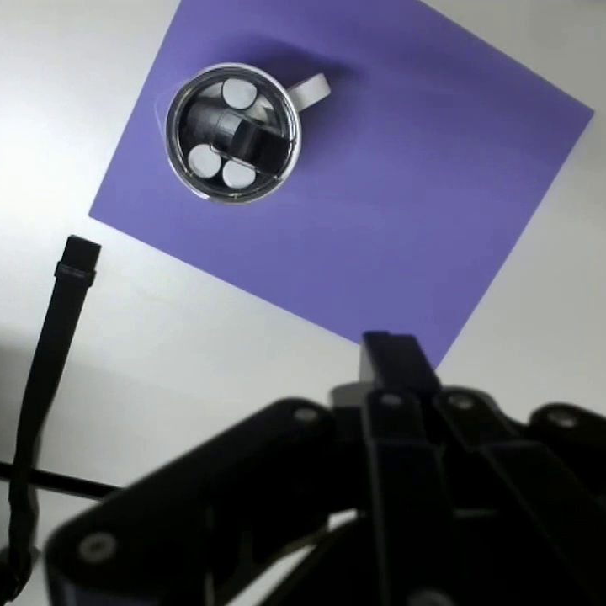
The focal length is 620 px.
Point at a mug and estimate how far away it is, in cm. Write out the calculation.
Location: (234, 137)
Edges: (235, 202), (253, 66)
Apparent size = √((253 - 235)² + (202 - 66)²) = 137 px
Real size ≈ 8.3 cm
Distance from the camera = focal length × real size / apparent size = 620 × 8.3 / 137 = 37.6 cm
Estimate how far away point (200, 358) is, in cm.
53.7
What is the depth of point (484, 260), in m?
0.530
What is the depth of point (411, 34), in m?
0.467
